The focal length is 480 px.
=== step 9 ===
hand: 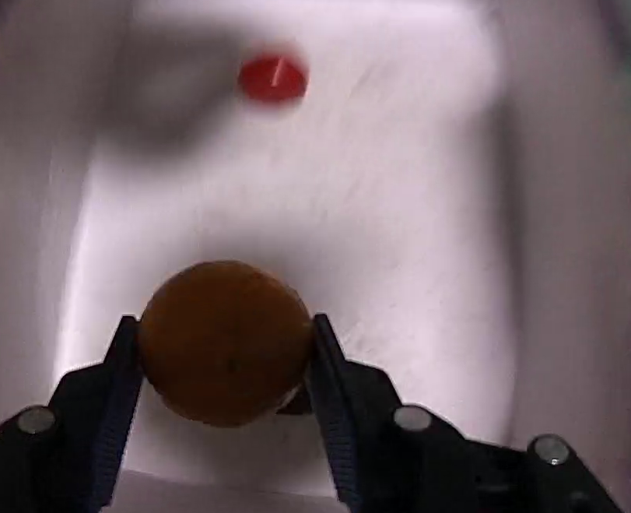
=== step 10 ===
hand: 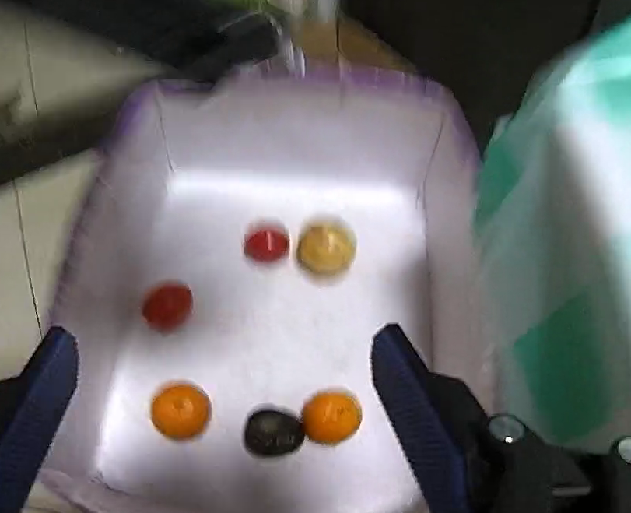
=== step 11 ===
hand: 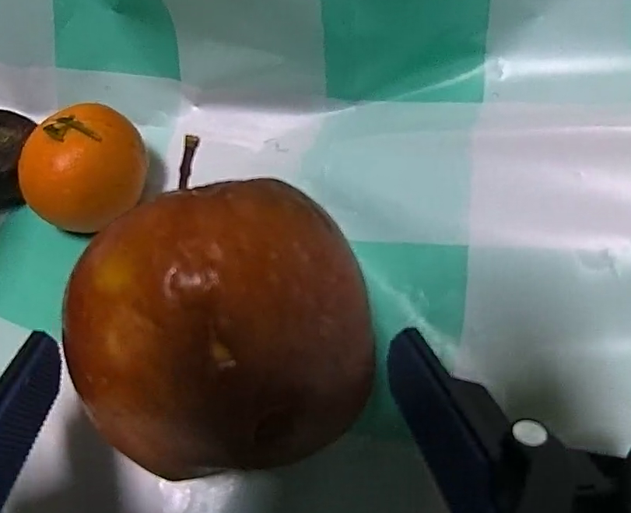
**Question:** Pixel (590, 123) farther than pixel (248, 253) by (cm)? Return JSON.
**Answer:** {"value_cm": 3.8}

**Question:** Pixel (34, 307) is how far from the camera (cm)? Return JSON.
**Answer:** {"value_cm": 14.0}

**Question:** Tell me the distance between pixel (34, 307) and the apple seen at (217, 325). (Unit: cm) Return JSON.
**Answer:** {"value_cm": 9.7}

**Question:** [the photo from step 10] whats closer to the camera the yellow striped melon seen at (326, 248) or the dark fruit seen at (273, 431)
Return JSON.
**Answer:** {"value": "dark fruit"}

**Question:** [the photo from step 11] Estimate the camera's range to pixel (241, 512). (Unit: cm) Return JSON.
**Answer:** {"value_cm": 10.7}

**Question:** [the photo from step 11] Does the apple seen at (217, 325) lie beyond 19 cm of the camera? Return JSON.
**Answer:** {"value": false}

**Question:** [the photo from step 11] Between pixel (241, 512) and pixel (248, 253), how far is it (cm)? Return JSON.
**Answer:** {"value_cm": 6.9}

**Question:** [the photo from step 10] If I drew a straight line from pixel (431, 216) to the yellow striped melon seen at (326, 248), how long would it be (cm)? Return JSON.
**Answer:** {"value_cm": 10.2}

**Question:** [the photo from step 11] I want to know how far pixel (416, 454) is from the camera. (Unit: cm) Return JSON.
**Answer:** {"value_cm": 11.5}

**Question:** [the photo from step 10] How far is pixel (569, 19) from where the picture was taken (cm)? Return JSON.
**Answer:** {"value_cm": 55.9}

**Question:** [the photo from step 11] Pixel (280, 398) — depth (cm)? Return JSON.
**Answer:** {"value_cm": 8.5}

